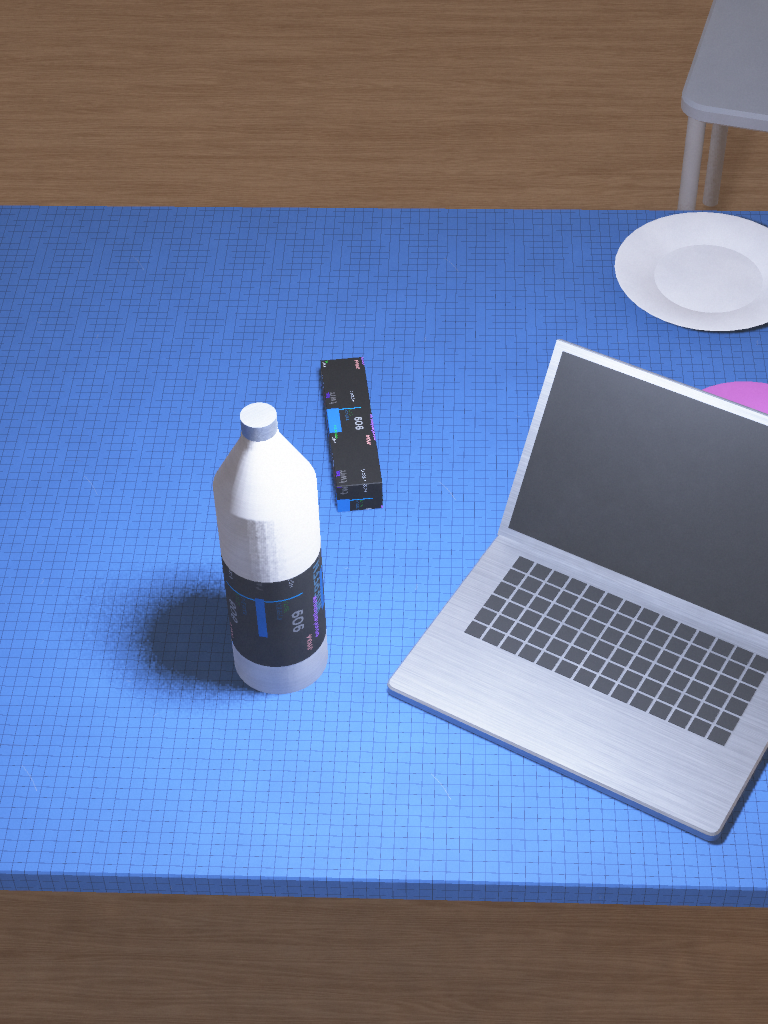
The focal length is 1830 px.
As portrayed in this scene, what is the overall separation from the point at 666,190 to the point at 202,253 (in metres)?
1.442

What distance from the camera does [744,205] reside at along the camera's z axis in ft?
10.864

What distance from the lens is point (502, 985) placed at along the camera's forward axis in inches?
88.02

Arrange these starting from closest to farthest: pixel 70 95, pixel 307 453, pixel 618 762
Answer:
pixel 618 762
pixel 307 453
pixel 70 95

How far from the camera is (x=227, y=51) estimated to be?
370.0 cm

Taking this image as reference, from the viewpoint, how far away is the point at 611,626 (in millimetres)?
1715

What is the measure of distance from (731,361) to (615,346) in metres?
0.127

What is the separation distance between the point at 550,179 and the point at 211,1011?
1.761 meters

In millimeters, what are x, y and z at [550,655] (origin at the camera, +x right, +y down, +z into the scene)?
(154, 133, 1691)

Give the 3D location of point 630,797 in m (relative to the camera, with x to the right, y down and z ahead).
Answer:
(0.214, 0.247, 1.582)

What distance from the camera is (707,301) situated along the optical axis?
205.3 centimetres

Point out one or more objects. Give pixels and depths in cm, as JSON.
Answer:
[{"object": "laptop", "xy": [626, 618], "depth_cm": 172.1}, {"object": "bottle", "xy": [271, 557], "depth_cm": 154.8}]

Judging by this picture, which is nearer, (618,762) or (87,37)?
(618,762)

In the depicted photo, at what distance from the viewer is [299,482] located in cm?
152.1

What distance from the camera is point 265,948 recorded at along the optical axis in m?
2.278

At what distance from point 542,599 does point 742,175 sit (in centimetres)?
185.3

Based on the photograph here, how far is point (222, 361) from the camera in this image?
200.4cm

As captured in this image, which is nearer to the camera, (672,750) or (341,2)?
(672,750)
